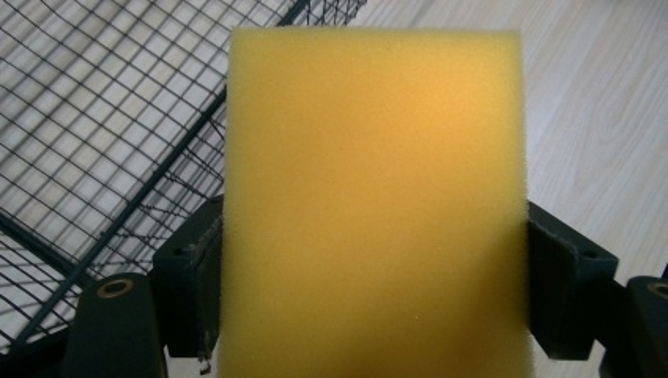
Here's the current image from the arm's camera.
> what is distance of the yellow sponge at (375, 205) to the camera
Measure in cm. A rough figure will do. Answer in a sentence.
The yellow sponge at (375, 205) sits about 8 cm away.
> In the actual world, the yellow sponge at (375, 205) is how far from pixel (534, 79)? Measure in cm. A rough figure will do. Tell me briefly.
approx 20 cm
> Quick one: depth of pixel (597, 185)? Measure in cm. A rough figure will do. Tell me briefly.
21 cm or so.
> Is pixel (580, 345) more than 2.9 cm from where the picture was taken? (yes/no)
yes
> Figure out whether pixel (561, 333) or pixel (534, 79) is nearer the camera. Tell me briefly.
Looks like pixel (561, 333).
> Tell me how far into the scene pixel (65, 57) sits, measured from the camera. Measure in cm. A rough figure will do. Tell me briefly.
20 cm, roughly.
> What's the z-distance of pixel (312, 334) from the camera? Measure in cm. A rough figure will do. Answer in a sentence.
I'd estimate 7 cm.
